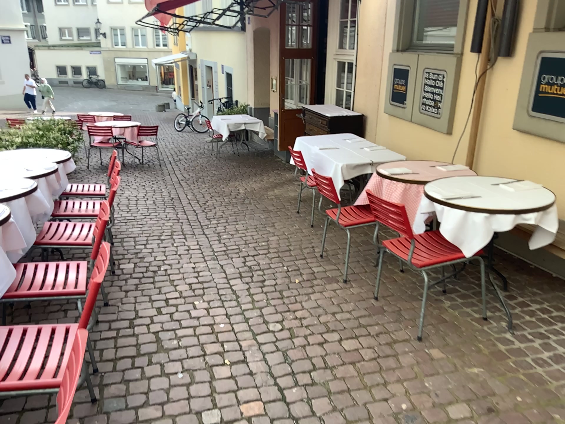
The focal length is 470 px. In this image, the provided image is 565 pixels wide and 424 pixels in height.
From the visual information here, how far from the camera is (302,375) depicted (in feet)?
7.54

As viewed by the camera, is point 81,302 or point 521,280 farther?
point 521,280

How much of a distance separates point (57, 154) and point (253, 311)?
243 centimetres

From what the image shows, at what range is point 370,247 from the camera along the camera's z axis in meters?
4.02

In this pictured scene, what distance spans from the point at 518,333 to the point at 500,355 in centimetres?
28

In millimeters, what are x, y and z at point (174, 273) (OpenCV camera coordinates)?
(-782, 465, 3551)

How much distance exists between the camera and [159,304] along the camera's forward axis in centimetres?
303

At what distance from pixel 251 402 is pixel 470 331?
1.32 metres

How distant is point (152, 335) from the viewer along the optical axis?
2.65 meters

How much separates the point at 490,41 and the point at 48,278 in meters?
3.67

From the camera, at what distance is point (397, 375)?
2268 mm

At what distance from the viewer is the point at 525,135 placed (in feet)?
11.5

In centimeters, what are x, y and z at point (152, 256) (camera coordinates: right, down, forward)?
(-104, 36, 390)

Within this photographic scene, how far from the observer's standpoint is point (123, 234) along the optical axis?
14.4ft

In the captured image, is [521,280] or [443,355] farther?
[521,280]

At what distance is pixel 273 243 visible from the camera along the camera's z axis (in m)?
4.21

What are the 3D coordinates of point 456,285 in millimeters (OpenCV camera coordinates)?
(1230, 499, 3227)

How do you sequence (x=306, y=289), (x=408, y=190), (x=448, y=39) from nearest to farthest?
(x=408, y=190) → (x=306, y=289) → (x=448, y=39)

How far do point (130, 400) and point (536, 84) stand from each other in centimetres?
330

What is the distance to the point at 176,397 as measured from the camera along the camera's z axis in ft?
6.97

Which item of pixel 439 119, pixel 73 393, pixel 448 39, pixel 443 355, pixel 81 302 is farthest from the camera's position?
pixel 439 119

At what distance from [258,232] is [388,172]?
1556mm
